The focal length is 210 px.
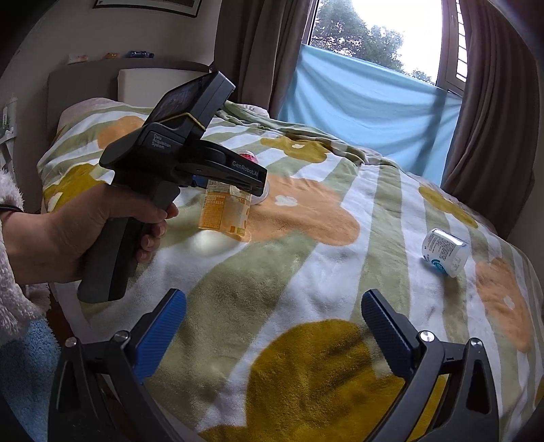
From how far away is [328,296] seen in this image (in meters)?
0.194

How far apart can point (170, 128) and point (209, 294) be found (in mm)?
144

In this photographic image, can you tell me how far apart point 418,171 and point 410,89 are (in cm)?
49.3

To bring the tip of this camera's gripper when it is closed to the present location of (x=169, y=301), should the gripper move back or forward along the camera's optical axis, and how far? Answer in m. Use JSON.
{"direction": "back", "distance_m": 0.036}

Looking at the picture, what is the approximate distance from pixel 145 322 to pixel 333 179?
523 millimetres

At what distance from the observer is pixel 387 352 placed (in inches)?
2.94

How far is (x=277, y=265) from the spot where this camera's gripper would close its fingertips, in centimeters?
9.3

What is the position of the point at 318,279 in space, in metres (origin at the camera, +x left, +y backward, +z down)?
(-0.049, -0.214, 0.050)

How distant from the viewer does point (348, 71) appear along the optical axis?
89.8 cm

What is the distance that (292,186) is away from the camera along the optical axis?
433 mm

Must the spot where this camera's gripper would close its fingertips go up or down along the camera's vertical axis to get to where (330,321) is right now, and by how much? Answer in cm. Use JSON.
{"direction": "down", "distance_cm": 4.4}

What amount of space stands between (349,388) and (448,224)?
482mm

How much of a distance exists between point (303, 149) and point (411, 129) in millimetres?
785

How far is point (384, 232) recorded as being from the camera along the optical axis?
0.337 metres

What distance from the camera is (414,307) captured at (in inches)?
7.64

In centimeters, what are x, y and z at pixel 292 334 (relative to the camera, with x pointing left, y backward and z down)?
(-1.7, -16.2, 8.6)

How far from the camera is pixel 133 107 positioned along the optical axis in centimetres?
60.1

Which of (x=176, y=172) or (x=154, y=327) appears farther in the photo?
(x=176, y=172)

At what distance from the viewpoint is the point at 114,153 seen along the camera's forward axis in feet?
0.341

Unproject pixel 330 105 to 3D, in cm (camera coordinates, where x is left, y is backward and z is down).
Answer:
(-35.0, -105.2, -75.4)

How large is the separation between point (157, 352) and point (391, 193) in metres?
0.565

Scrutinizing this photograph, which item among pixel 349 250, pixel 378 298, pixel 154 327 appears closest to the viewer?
pixel 154 327

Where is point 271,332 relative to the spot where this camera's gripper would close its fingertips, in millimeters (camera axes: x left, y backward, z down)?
(2, -34, 48)

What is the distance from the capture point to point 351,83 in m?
0.927

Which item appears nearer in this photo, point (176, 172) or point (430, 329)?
point (176, 172)

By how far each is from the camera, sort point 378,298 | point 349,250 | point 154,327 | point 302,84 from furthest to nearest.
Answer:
point 302,84 > point 349,250 > point 378,298 > point 154,327

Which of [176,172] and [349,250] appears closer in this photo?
[176,172]
